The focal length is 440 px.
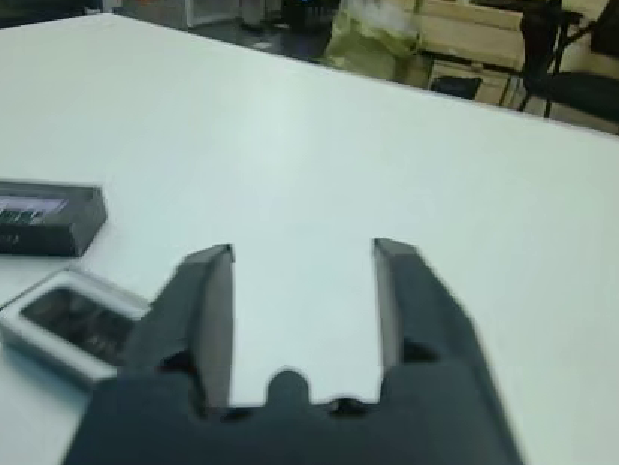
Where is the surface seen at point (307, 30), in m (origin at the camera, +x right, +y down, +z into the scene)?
(-0.020, -1.611, 3.716)

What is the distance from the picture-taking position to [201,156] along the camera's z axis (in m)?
0.42

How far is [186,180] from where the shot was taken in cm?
38.1

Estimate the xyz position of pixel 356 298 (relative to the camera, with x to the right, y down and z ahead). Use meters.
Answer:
(0.029, 0.041, 0.274)

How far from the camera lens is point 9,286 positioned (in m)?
0.26

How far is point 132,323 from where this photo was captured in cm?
21.4

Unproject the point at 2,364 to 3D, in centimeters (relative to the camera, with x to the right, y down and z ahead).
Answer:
(-15.3, 6.5, 21.2)

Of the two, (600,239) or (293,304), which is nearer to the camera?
(293,304)

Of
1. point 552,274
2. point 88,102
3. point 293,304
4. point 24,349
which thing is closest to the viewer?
point 24,349

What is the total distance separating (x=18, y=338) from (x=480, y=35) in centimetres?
234.7

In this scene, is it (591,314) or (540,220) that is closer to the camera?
(591,314)

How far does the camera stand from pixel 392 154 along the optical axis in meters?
0.45

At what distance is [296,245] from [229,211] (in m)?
0.07

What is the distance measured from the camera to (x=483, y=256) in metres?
0.32

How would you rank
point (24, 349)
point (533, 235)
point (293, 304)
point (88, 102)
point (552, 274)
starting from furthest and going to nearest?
1. point (88, 102)
2. point (533, 235)
3. point (552, 274)
4. point (293, 304)
5. point (24, 349)

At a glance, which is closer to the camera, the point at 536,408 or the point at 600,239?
the point at 536,408

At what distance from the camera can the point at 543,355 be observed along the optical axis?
245mm

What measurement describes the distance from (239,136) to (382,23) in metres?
1.96

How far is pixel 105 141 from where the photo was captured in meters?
0.43

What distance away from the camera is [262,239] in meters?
0.32

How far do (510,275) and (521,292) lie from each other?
0.055 ft

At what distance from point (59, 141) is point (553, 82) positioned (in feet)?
6.07

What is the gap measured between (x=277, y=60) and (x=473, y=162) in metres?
0.38
